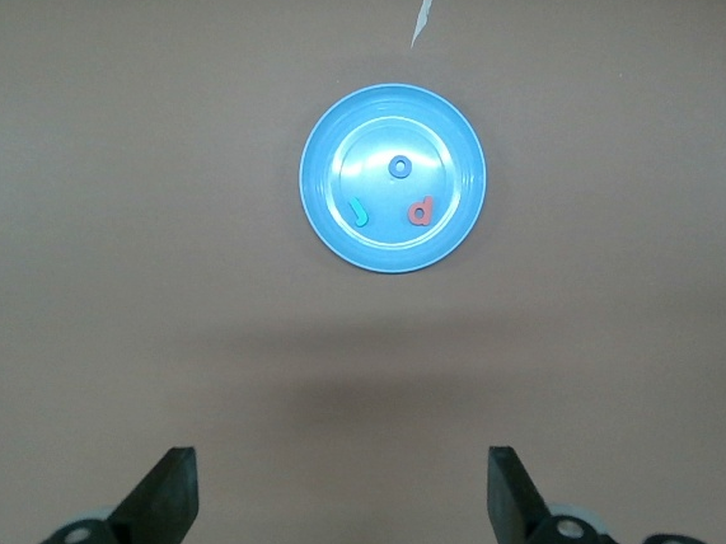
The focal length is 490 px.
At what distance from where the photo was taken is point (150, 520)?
120mm

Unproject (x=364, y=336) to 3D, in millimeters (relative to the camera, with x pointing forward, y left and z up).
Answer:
(561, -2, -73)

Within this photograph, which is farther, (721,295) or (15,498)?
(15,498)

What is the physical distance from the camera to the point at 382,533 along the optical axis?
1.915ft

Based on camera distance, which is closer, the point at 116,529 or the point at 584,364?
the point at 116,529

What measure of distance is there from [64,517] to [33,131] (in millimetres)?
450

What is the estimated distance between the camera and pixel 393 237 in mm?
545

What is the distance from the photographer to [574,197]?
21.30 inches

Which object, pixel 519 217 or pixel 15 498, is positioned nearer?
pixel 519 217

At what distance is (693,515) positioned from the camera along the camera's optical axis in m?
0.57

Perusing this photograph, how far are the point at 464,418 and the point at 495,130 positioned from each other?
32.9cm

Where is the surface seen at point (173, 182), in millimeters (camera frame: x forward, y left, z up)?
(548, 209, 99)

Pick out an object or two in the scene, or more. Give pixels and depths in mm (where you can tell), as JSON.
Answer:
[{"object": "salmon-red letter", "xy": [422, 211], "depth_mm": 539}, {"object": "blue ring", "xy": [401, 167]}, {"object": "blue plate", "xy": [332, 214], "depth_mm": 538}]

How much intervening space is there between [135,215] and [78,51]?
0.607 feet

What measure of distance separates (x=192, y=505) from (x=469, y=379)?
452 millimetres

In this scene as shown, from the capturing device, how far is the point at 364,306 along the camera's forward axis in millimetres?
558

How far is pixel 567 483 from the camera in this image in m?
0.57

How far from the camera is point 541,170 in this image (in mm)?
539
